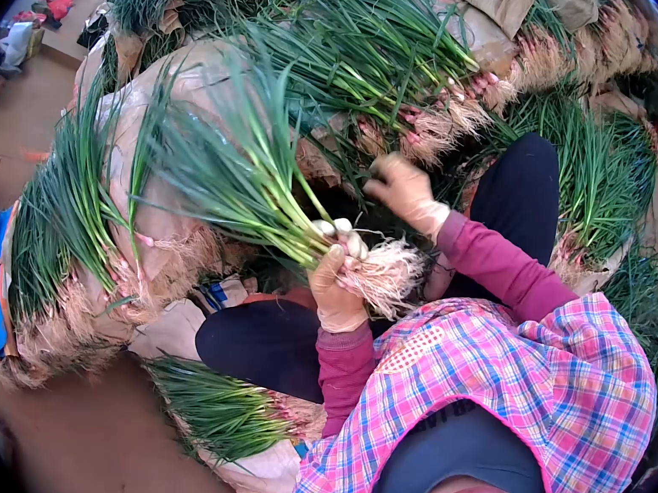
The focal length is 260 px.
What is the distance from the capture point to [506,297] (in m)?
0.33

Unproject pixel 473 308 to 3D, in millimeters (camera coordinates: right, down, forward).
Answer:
(226, 100, 357)

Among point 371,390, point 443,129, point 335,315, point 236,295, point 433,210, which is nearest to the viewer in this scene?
point 371,390

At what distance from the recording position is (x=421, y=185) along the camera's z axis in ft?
1.32

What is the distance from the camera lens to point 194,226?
47.1cm

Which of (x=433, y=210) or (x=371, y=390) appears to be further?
(x=433, y=210)

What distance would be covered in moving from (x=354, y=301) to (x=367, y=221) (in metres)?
0.34

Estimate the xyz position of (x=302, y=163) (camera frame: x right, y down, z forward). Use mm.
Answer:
(-51, -159, 483)

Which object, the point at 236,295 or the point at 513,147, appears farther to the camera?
the point at 236,295

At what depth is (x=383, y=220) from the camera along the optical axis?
2.137ft

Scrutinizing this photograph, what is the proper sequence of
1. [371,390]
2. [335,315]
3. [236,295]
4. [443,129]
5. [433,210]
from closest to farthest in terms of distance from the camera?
[371,390] < [335,315] < [433,210] < [443,129] < [236,295]

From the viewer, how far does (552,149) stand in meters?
0.35

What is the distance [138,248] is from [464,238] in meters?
0.58

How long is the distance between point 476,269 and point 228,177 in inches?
15.54

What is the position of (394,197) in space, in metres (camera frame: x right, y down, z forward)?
(0.108, -0.081, 0.416)

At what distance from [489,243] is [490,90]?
0.34 metres

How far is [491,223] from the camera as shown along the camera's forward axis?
413 mm

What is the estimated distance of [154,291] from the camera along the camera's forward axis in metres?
0.46

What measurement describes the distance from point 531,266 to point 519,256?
0.087 ft

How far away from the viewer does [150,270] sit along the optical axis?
1.356 feet

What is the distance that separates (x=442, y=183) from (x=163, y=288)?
2.407 feet

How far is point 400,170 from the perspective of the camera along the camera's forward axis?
1.337 feet

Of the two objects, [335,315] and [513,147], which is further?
[513,147]
